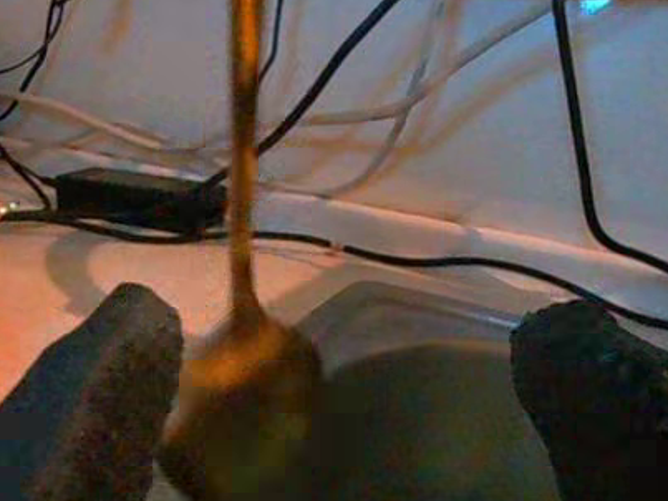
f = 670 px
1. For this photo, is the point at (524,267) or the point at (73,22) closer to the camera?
The point at (524,267)
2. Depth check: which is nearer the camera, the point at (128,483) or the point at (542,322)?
The point at (128,483)
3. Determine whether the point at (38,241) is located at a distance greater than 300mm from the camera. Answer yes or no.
Yes
